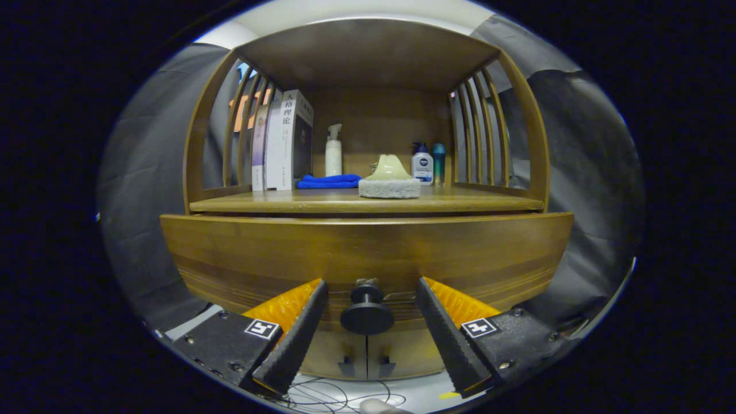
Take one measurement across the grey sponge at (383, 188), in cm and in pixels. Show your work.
Real span ~ 6.7 cm
Edge pixels: (359, 189), (420, 188)
Span in pixels = sqrt((420 - 359)**2 + (189 - 188)**2) = 61 px
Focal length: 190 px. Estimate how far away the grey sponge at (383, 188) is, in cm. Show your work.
Depth = focal length * real span / span in pixels = 190 * 6.7 / 61 = 20.9 cm
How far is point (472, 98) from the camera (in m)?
0.322
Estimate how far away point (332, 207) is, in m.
0.170
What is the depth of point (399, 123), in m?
0.484
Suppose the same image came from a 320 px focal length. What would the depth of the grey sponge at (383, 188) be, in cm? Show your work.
Depth = focal length * real span / span in pixels = 320 * 6.7 / 61 = 35.1 cm
